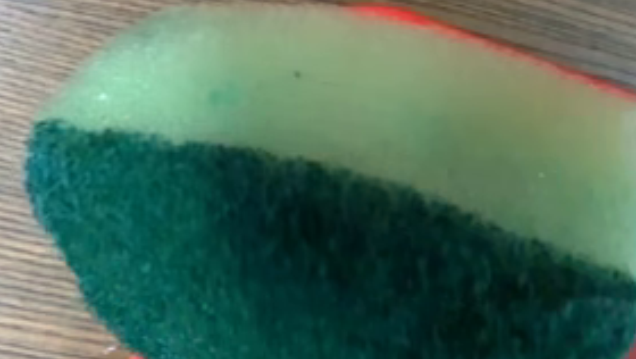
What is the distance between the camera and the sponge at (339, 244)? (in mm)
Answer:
72 millimeters
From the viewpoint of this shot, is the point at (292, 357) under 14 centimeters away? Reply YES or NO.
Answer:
YES
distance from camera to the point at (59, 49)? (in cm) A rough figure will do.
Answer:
20 centimeters
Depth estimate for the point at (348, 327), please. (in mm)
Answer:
74 millimeters
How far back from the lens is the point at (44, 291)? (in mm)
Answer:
216 millimeters
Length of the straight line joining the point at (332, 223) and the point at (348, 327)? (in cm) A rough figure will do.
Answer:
1 centimeter
